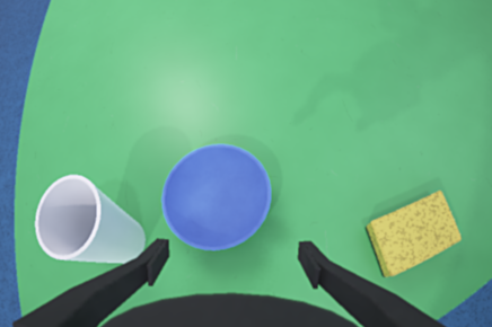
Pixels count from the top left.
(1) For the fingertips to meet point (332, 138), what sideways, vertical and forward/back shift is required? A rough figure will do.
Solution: 11 cm right; 5 cm up; 19 cm forward
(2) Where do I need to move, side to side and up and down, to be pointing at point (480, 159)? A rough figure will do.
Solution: 30 cm right; 3 cm up
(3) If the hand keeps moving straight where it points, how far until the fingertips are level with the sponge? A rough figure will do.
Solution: 10 cm
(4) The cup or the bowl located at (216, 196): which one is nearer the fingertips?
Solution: The bowl
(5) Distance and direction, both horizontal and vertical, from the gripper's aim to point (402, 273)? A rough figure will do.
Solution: 16 cm right; 8 cm down
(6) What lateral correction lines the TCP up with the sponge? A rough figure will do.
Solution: 16 cm right
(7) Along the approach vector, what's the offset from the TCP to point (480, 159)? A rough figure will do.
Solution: 14 cm
